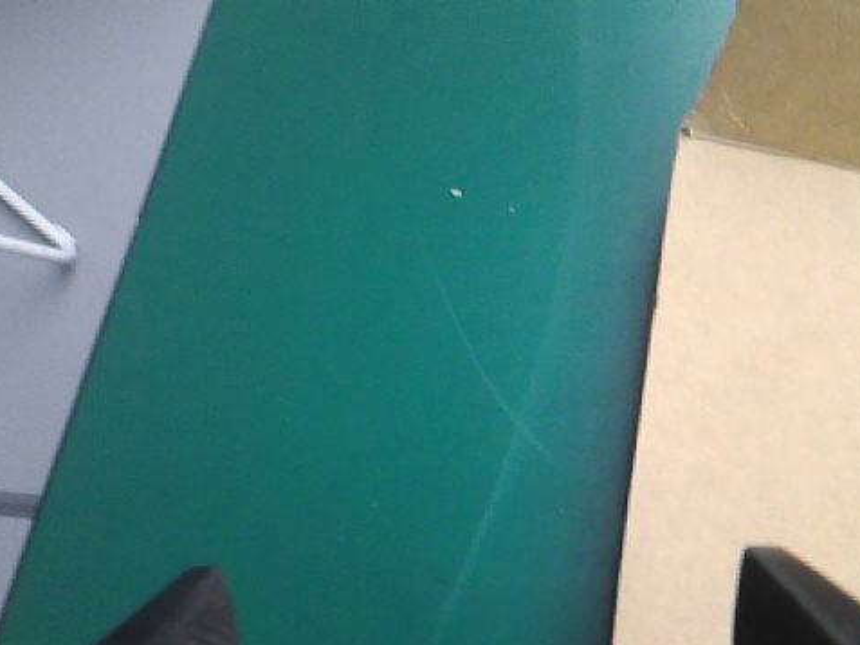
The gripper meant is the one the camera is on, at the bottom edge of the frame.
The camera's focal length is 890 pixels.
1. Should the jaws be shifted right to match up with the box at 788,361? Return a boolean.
True
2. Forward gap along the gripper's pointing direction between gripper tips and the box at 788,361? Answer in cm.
21.3
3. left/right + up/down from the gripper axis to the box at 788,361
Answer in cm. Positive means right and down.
(11.7, 3.7)
